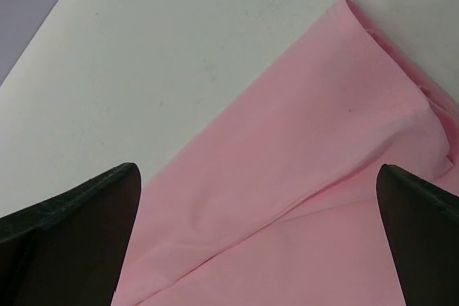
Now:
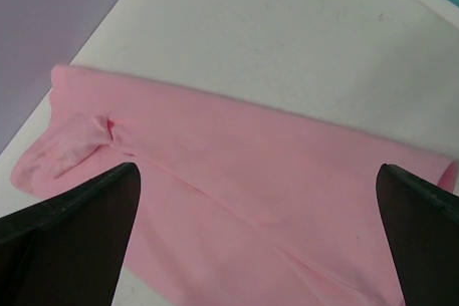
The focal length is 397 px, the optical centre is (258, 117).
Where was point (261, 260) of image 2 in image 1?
[259, 254]
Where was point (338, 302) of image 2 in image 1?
[347, 304]
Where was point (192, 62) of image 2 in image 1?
[174, 29]
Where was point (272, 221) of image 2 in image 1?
[270, 211]
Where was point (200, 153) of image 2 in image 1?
[187, 132]
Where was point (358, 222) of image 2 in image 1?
[369, 214]
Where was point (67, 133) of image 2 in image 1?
[42, 110]
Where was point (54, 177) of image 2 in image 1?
[31, 157]
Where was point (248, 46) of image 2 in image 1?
[238, 9]
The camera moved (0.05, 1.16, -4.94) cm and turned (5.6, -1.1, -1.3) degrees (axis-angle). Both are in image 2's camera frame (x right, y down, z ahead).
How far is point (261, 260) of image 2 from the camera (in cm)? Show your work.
Same point in image 1: (259, 254)
Lens distortion: small
Corrected for the turn = (259, 254) rotated by (-5.6, 1.1, 1.3) degrees = (263, 299)
Disparity in y = 299 - 260 = 39 px
Pixels from centre = 299 - 117 = 182 px
Depth = (focal length * move down - pixels from centre * move ahead) / disparity = (397 * 1.16 - 182 * (-4.94)) / 39 = (460.52 - (-899.08)) / 39 = 1359.6 / 39 = 34.9 cm
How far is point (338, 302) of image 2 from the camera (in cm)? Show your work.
Same point in image 1: (347, 304)
Lens distortion: small
Corrected for the turn = (347, 304) rotated by (-5.6, 1.1, 1.3) degrees = (355, 357)
Disparity in y = 357 - 302 = 55 px
Pixels from centre = 357 - 117 = 240 px
Depth = (focal length * move down - pixels from centre * move ahead) / disparity = (397 * 1.16 - 240 * (-4.94)) / 55 = (460.52 - (-1185.6)) / 55 = 1646.12 / 55 = 29.9 cm
